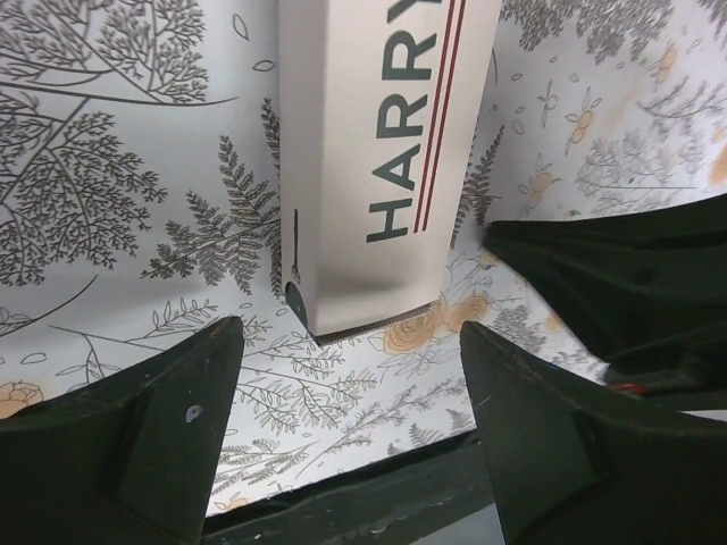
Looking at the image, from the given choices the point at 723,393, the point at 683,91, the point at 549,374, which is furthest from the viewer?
the point at 683,91

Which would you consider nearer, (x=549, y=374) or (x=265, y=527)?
(x=549, y=374)

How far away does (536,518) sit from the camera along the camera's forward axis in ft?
0.287

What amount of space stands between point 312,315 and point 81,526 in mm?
92

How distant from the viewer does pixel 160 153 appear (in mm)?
133

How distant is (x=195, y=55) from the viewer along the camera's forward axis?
12.4cm

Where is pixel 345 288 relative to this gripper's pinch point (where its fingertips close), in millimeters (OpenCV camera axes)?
(-2, -14, 2)

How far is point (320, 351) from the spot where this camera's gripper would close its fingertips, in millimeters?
68

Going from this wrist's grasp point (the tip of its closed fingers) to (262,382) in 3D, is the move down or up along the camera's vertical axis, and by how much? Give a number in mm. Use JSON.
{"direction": "down", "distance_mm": 30}

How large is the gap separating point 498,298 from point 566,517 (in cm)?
20.0

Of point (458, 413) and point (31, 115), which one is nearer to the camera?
point (31, 115)

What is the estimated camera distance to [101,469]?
6.8 centimetres

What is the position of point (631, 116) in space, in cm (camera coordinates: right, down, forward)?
(15.1, -8.8, 24.1)

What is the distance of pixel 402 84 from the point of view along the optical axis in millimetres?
122

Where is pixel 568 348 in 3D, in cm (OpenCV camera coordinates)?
(17.3, 5.8, 35.9)

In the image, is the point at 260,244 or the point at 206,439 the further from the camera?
the point at 260,244

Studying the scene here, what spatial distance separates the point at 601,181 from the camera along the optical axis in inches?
10.22

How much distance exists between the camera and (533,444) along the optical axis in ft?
0.293

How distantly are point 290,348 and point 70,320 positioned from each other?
8.7cm

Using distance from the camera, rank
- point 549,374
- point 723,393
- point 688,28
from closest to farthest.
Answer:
point 549,374, point 723,393, point 688,28

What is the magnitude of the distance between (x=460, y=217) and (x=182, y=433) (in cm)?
15.8

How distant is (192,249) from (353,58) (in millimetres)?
83

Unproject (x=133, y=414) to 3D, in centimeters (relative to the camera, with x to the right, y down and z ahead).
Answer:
(-3.9, 2.5, 7.8)

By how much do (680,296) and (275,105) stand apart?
14.5cm

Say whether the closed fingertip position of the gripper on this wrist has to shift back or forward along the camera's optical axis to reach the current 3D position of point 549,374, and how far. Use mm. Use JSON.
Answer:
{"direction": "back", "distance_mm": 53}

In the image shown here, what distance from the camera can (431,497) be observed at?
1.232 ft

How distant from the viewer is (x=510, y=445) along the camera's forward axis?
4.02 inches
